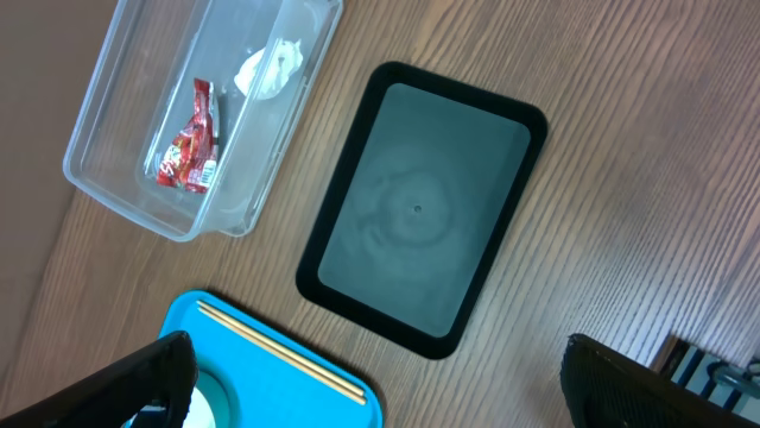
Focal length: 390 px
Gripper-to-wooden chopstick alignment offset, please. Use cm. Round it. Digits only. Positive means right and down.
-10, +28
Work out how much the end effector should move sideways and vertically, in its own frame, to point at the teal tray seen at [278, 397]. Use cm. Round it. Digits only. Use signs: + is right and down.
-12, +33
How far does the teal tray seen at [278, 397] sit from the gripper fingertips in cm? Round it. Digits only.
44
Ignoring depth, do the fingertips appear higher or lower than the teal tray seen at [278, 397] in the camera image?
higher
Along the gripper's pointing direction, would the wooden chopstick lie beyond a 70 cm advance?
no
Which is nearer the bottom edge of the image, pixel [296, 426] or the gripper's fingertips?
pixel [296, 426]
